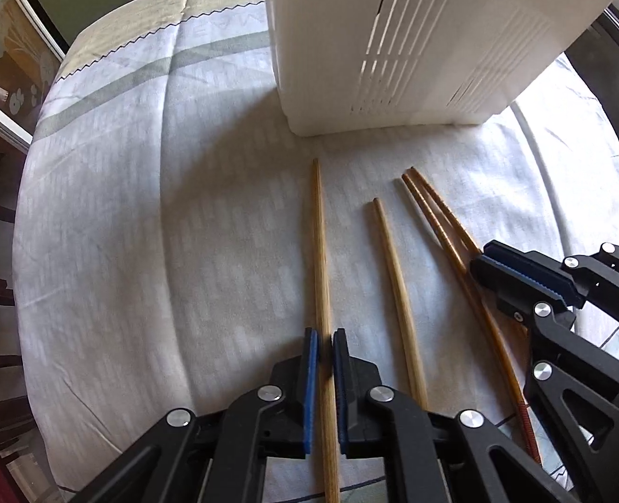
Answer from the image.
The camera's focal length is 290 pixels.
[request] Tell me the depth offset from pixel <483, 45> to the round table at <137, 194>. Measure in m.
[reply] 0.060 m
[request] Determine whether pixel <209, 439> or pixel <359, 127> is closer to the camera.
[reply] pixel <209, 439>
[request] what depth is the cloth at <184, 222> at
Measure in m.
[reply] 0.136 m
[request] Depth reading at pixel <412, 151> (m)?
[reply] 0.147 m
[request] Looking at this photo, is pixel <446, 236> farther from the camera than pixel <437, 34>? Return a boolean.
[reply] true
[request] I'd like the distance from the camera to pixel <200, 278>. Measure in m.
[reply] 0.131 m
